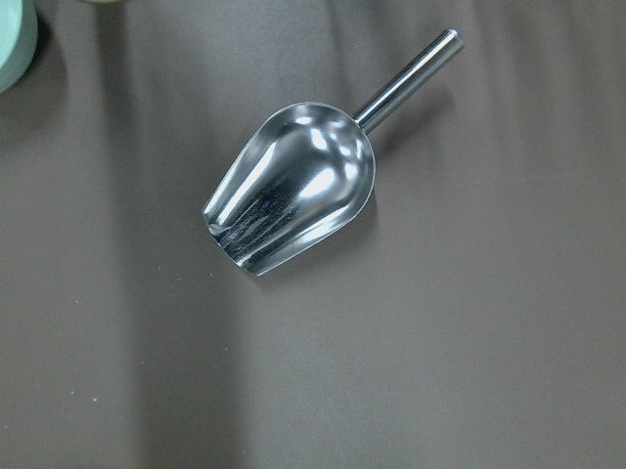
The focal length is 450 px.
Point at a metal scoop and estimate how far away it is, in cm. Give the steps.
Location: (293, 194)
Opposite edges: (294, 105), (375, 171)
Size in the image = sqrt((375 - 294)^2 + (171 - 105)^2) = 104 px
Actual size: about 7.7 cm
Distance from the camera = focal length * actual size / size in the image = 450 * 7.7 / 104 = 33.3 cm
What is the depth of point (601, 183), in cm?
36.8
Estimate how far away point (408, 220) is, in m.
0.371
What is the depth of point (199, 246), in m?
0.374
